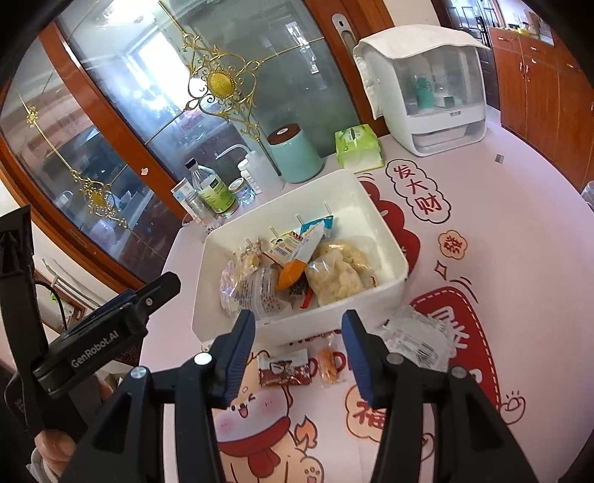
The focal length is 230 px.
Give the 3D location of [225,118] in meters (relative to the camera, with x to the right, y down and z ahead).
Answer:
(-0.199, -0.379, 0.521)

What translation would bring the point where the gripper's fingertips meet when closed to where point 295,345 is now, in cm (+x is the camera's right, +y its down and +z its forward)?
(-0.5, 9.9, 19.5)

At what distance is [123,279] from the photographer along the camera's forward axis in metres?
1.023

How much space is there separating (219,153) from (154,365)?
0.609 meters

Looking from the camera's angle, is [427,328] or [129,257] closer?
[427,328]

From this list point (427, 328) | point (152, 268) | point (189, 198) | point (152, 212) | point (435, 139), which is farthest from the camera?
point (152, 268)

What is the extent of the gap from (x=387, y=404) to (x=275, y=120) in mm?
654

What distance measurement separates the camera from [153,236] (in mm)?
1032

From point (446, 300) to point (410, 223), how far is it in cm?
15.4

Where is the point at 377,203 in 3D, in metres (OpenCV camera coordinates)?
(0.155, -0.102, 0.420)

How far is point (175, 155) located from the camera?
1.891 ft

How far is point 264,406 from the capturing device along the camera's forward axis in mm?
281

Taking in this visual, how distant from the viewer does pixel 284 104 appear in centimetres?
51.7

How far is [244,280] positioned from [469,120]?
585mm

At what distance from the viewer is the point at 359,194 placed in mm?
379

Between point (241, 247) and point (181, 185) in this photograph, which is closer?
point (241, 247)

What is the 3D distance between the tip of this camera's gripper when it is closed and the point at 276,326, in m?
0.146

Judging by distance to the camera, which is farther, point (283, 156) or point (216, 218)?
point (216, 218)

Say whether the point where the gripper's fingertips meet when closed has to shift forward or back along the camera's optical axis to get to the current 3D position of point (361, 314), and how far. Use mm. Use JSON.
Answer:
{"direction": "forward", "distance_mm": 148}

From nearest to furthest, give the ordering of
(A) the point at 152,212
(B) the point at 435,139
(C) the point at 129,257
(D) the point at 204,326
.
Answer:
(D) the point at 204,326, (B) the point at 435,139, (A) the point at 152,212, (C) the point at 129,257

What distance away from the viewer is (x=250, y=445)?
0.246 m

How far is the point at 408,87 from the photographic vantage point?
0.314m

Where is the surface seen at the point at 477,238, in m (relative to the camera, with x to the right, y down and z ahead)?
(0.289, -0.028, 0.281)

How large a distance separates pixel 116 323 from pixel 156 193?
0.720m

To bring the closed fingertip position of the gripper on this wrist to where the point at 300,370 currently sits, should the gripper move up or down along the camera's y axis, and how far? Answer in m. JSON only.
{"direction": "down", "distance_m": 0.122}

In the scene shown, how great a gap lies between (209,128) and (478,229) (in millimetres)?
683

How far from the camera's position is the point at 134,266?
1.069 m
